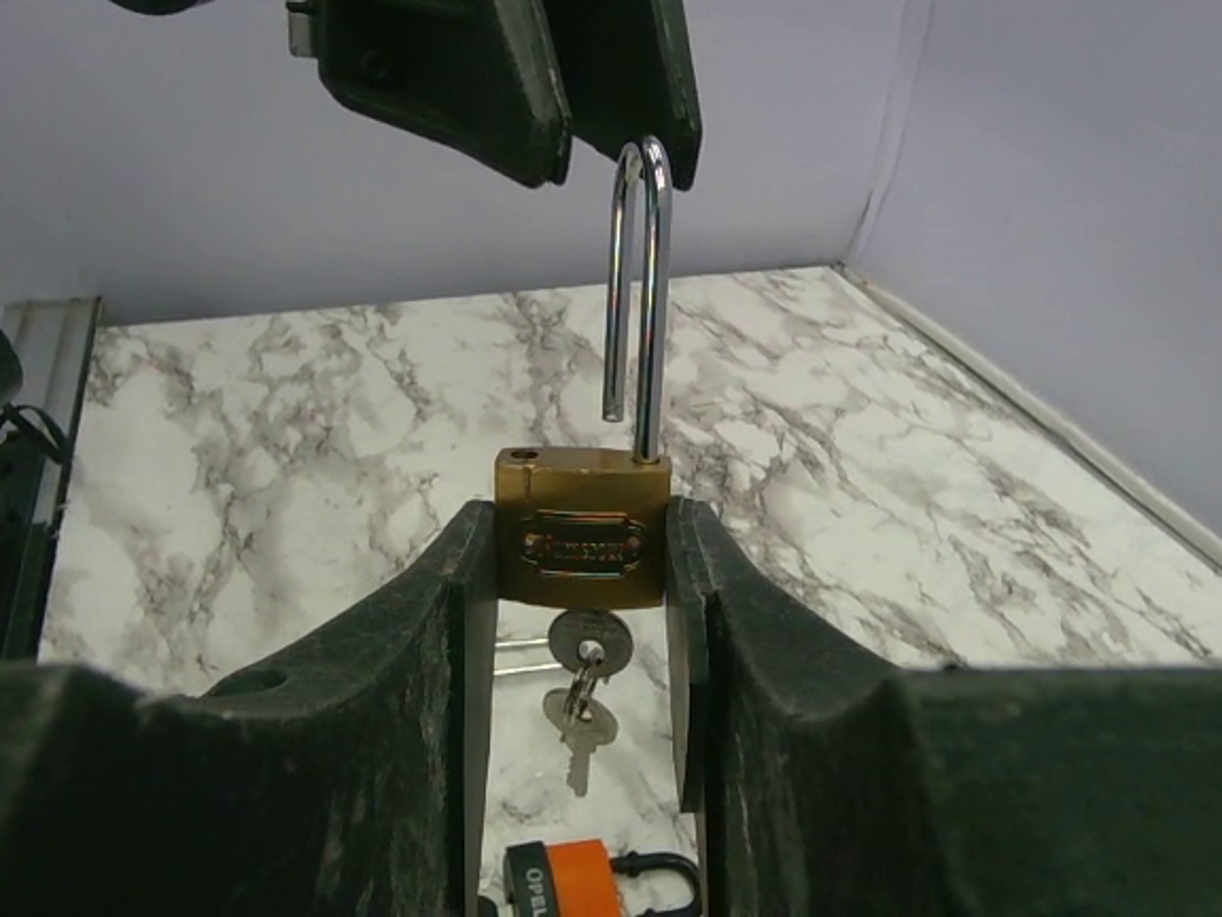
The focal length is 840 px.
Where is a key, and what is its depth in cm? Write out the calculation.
Location: (590, 731)
Edges: (568, 743), (618, 727)
Span in pixels = √((618 - 568)² + (743 - 727)²) = 52 px
True span ≈ 1.0 cm
Depth = focal length · true span / span in pixels = 840 · 1.0 / 52 = 16.2 cm
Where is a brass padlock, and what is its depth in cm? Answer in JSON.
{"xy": [582, 512], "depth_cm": 13.9}
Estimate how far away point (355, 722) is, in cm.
6.4
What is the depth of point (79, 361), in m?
0.621
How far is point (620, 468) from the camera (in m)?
0.140
